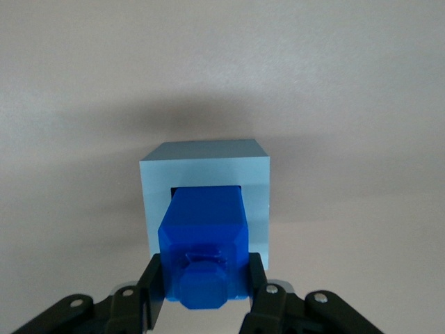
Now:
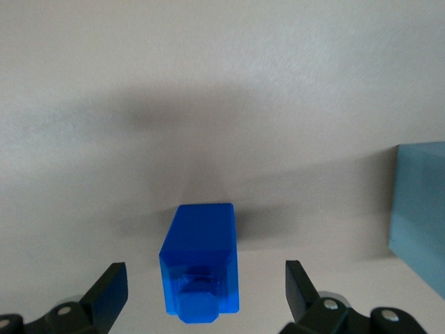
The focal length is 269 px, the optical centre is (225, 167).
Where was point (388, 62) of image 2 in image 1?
[155, 63]
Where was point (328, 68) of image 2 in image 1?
[108, 65]
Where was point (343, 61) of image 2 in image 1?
[119, 60]
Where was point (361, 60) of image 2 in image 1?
[133, 60]
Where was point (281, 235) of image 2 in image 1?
[88, 202]
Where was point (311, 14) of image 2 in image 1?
[88, 22]
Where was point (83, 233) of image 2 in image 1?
out of view
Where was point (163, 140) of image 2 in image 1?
out of view
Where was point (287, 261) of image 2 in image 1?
on the gripper
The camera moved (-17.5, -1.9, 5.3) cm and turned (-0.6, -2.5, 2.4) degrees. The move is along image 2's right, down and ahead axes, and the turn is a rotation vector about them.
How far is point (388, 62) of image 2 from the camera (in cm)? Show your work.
Match in image 1: (155, 63)
Lens distortion: small
With the camera's turn undone = (155, 63) rotated by (0.6, 2.5, -2.4) degrees = (163, 64)
Shift in x = 163 - 388 = -225 px
Pixels from centre = 163 - 225 = -62 px
Depth = (focal length · move right - pixels from centre · move ahead) / shift = (269 · (-17.5) - (-62) · 5.3) / (-225) = (-4707.5 - (-328.6)) / (-225) = -4378.9 / (-225) = 19.5 cm
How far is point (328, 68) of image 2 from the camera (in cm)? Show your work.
Match in image 1: (108, 65)
Lens distortion: small
With the camera's turn undone = (108, 65) rotated by (0.6, 2.5, -2.4) degrees = (117, 68)
Shift in x = 117 - 328 = -211 px
Pixels from centre = 117 - 225 = -108 px
Depth = (focal length · move right - pixels from centre · move ahead) / shift = (269 · (-17.5) - (-108) · 5.3) / (-211) = (-4707.5 - (-572.4)) / (-211) = -4135.1 / (-211) = 19.6 cm
